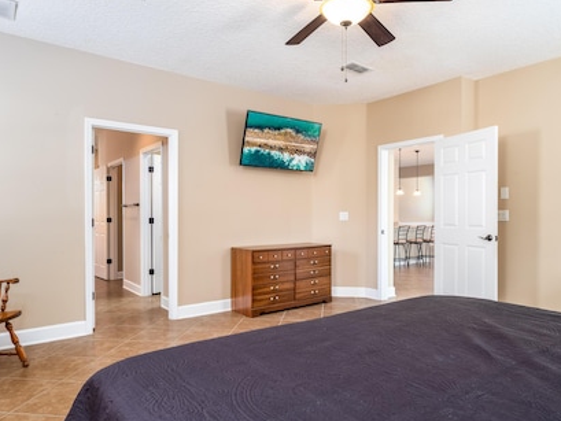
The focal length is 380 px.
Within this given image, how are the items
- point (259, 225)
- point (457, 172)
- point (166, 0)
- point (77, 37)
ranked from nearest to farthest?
point (166, 0), point (77, 37), point (457, 172), point (259, 225)

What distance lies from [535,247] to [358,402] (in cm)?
364

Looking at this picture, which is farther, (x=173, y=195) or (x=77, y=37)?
(x=173, y=195)

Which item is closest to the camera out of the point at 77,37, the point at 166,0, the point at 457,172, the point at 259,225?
the point at 166,0

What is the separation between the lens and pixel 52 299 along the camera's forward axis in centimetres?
341

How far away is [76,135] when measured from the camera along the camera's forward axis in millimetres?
3560

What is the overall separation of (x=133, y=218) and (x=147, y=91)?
2.27m

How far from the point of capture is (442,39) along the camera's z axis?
328 cm

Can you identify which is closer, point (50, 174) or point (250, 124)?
point (50, 174)

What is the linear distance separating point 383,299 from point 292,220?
1599mm

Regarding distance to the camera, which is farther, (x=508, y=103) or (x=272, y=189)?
(x=272, y=189)

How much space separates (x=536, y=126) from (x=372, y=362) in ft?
12.0

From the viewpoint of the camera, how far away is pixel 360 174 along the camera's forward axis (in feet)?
17.3

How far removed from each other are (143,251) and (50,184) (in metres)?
1.95

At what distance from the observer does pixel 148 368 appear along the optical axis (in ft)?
3.96

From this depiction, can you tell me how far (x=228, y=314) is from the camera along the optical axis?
431cm

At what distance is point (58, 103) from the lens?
3.48 meters

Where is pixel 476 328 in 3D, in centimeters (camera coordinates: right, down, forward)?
(82, 49, 157)

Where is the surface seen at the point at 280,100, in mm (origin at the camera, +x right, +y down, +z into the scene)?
(1, -1413, 4944)

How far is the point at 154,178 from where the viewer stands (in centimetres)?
525

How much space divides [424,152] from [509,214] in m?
5.36

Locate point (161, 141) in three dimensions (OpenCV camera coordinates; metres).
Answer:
(-1.44, -0.83, 4.63)

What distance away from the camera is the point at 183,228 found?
4.21 meters
